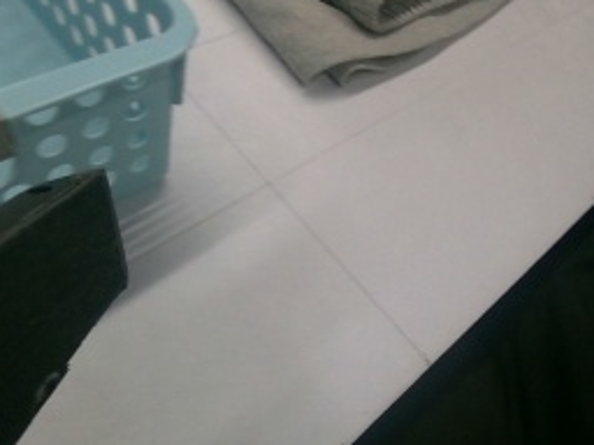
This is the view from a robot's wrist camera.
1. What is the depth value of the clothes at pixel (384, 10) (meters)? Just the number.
0.300
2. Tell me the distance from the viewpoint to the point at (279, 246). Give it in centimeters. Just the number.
22.0
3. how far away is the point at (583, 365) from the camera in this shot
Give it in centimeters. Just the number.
25.8
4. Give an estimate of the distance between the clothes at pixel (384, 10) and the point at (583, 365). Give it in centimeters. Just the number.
23.1
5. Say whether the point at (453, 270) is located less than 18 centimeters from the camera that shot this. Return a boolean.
false
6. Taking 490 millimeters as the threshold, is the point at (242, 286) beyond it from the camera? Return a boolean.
false
